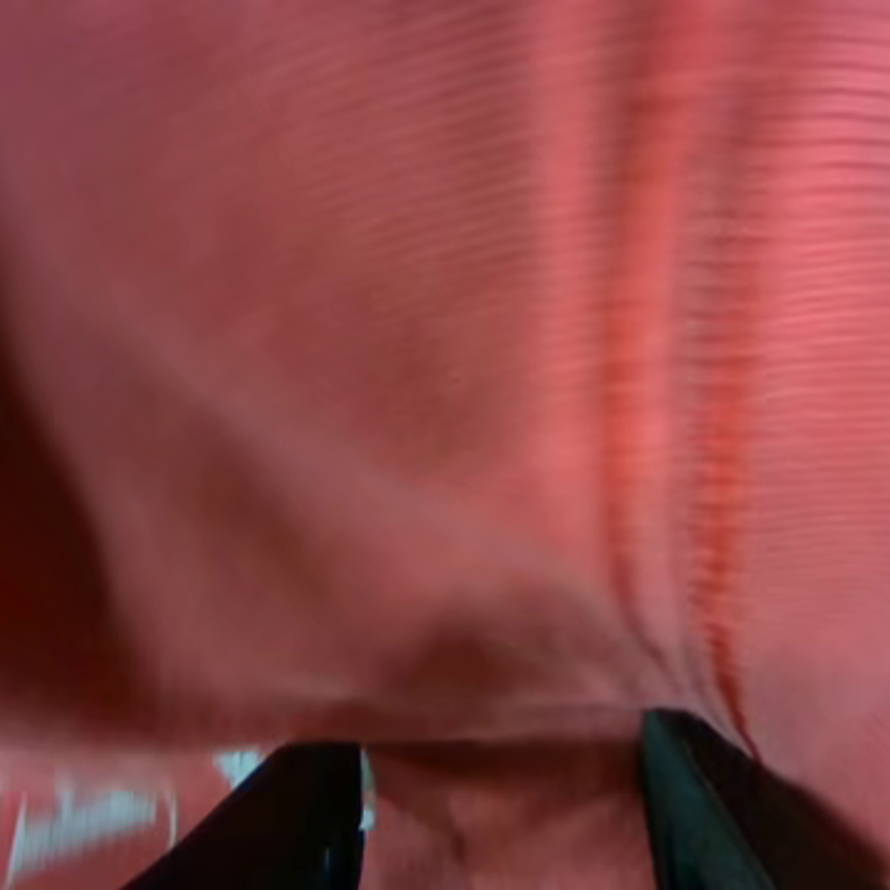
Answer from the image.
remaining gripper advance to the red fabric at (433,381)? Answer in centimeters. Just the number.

2.0

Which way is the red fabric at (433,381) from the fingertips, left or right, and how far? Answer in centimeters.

left 1.1

